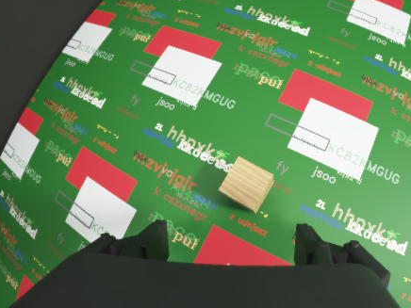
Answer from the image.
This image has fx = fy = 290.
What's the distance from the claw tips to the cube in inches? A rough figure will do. Around 4 inches.
